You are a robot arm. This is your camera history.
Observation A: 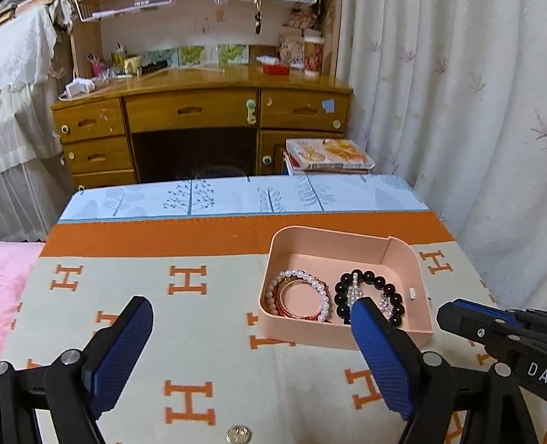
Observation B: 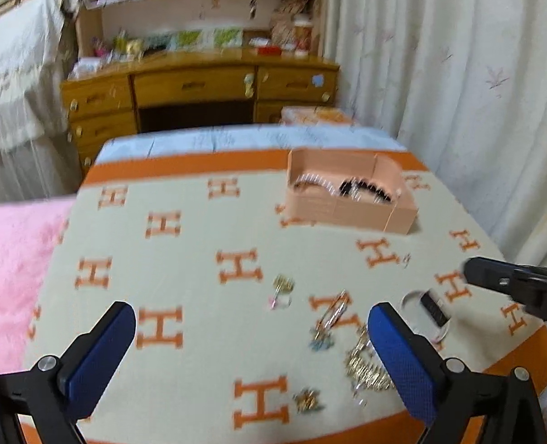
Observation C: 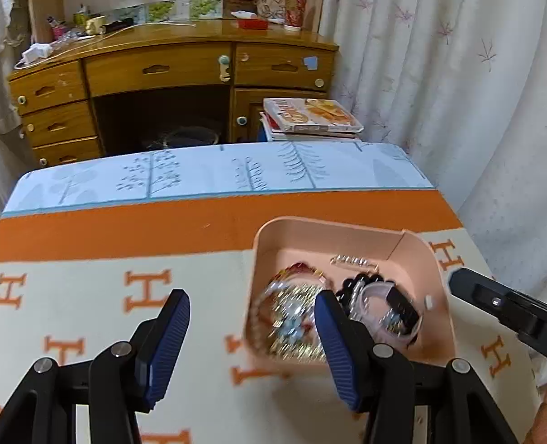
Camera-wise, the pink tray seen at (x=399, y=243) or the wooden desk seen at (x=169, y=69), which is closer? The pink tray, it seems.
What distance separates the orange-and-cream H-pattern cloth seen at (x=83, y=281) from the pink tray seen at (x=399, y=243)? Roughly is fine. It comes to 32 centimeters.
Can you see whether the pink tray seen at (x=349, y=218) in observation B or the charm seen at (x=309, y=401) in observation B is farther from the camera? Probably the pink tray.
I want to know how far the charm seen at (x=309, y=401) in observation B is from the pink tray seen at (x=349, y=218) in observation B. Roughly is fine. About 23 centimeters apart.
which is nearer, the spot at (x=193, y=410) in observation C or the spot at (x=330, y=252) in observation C Going with the spot at (x=193, y=410) in observation C.
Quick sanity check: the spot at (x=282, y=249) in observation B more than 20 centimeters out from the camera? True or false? true
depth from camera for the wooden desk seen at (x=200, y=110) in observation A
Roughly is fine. It's about 91 centimeters away.
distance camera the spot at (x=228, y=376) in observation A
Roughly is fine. Looks like 23 centimeters.
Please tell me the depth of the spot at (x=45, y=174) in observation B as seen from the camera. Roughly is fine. Roughly 93 centimeters from the viewpoint.
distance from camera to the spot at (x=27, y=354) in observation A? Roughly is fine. Depth: 20 centimeters.
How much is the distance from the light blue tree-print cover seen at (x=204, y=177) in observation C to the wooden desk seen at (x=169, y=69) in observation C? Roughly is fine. Looks like 63 centimeters.
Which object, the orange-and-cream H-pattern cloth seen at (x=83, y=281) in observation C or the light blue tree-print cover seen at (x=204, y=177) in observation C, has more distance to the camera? That would be the light blue tree-print cover.
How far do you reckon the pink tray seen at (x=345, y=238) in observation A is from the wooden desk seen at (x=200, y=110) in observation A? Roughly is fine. approx 79 centimeters
